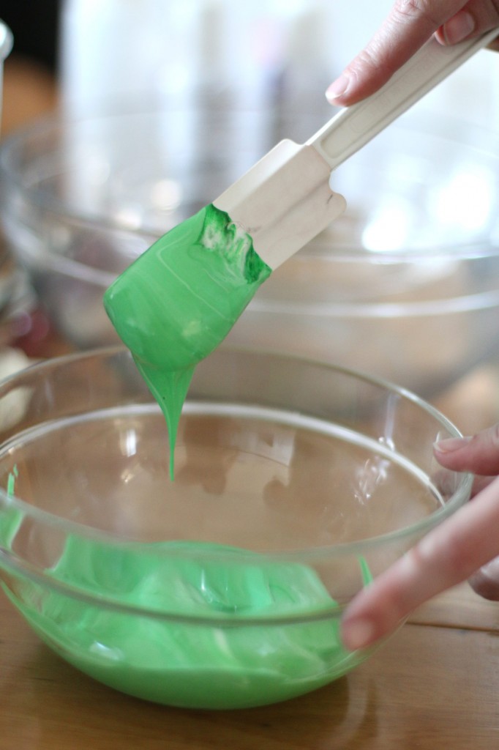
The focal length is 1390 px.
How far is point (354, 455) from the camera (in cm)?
56.9
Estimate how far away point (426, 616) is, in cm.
53.7
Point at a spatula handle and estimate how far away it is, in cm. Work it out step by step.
Position in the image: (392, 97)
Edge pixels: (320, 153), (497, 28)
Size in pixels = √((497 - 320)² + (153 - 28)²) = 217 px
Physical size ≈ 8.0 cm
Depth = focal length × physical size / size in pixels = 1390 × 8.0 / 217 = 51.2 cm
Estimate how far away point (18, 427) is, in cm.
53.3
